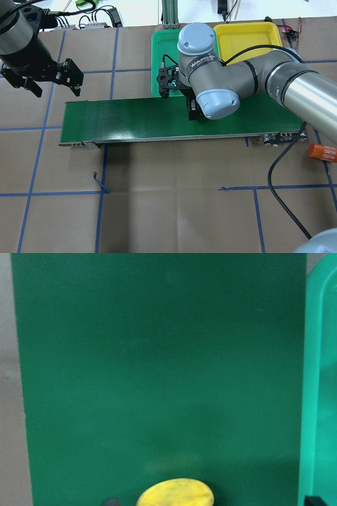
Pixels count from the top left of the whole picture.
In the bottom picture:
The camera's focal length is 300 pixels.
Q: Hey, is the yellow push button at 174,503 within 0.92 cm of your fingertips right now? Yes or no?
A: No
